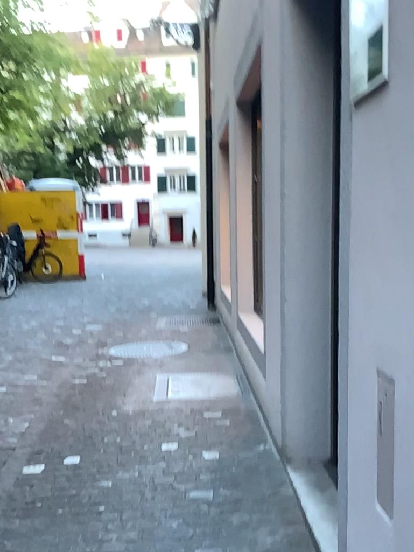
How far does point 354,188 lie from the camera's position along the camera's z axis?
2.12 m

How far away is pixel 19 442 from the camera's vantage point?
4.45 metres

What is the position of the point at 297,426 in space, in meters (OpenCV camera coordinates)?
(0.41, 0.68, 3.86)

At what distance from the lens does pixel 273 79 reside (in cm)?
383

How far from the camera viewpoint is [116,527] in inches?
127

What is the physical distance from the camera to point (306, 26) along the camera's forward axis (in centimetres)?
372

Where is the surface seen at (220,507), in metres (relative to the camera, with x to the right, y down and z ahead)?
(0.06, 0.92, 3.37)

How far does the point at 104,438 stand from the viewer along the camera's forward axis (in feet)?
14.6

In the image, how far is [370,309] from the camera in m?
1.99

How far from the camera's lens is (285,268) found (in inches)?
152

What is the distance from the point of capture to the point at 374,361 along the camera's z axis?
197 centimetres

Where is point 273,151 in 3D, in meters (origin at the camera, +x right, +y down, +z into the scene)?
(0.29, -0.54, 3.87)
